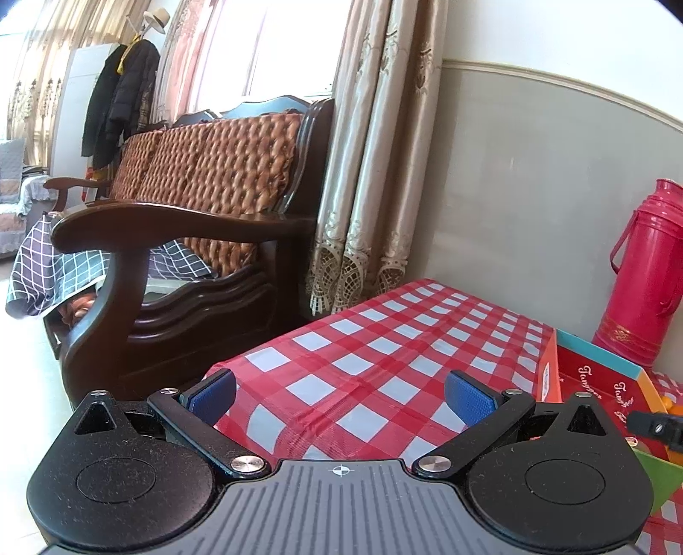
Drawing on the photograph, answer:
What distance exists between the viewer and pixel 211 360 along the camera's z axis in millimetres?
624

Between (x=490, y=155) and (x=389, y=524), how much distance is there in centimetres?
72.7

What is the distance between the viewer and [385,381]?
294 millimetres

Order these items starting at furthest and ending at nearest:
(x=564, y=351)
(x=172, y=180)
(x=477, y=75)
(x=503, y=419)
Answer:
(x=172, y=180), (x=477, y=75), (x=564, y=351), (x=503, y=419)

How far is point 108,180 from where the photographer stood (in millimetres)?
1542

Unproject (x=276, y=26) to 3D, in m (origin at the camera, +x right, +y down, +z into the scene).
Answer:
(-0.270, -1.147, 0.975)

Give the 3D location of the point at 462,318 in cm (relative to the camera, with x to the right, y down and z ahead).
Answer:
(20.2, 3.8, 49.9)

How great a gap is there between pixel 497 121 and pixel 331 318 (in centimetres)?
57.3

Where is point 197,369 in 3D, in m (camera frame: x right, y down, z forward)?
(-0.292, 0.153, 0.594)

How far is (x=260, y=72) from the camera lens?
1.07m

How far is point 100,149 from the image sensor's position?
143.2 cm

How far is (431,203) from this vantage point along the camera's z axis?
69.8 centimetres

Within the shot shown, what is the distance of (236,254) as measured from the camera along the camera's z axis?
30.12 inches

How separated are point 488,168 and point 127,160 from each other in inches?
71.50

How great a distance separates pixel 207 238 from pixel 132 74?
1.80m

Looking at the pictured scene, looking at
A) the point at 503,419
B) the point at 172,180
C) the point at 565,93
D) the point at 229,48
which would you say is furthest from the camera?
the point at 229,48

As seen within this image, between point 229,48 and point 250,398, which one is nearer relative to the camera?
point 250,398

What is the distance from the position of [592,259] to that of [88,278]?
3.457 feet

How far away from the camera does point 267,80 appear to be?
105.3 cm

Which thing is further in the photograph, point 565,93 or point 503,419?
point 565,93

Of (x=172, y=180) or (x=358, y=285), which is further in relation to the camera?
(x=172, y=180)

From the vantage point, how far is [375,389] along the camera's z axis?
0.28 m

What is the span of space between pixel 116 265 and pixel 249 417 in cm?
37.6
